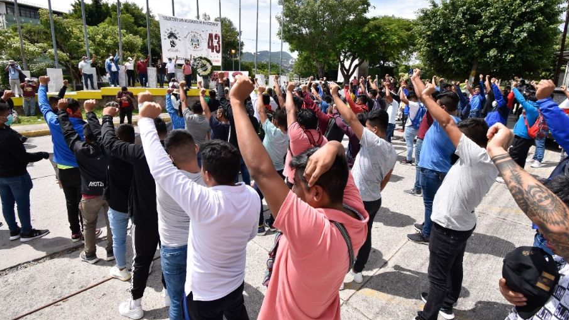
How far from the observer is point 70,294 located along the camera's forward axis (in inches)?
130

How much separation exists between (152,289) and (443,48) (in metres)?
19.0

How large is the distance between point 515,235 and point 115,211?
5.45 metres

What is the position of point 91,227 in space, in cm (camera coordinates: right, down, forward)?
(-229, 80, 377)

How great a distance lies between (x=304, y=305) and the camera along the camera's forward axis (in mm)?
1490

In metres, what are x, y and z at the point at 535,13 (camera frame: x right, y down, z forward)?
(12.12, -7.06, 15.53)

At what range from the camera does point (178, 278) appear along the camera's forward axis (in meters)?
2.58

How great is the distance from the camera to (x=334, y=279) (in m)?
1.44

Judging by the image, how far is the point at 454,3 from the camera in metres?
17.0

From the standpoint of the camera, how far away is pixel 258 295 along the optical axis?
3.38 meters

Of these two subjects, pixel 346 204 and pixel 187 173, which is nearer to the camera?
pixel 346 204

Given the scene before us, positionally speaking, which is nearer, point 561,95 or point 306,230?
point 306,230

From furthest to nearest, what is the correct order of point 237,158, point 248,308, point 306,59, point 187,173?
point 306,59 → point 248,308 → point 187,173 → point 237,158

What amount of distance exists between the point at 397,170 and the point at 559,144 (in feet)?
16.7

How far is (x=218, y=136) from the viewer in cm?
547

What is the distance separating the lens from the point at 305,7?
118 feet

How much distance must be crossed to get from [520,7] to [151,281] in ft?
64.7

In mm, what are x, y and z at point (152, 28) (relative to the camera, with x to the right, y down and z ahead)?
(-18107, -18051, 43541)

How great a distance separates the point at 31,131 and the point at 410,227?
12256 millimetres

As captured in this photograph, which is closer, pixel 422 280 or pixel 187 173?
pixel 187 173

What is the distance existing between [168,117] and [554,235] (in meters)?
15.6

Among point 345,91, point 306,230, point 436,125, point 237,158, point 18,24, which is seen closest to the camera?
point 306,230

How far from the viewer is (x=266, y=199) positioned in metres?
1.26
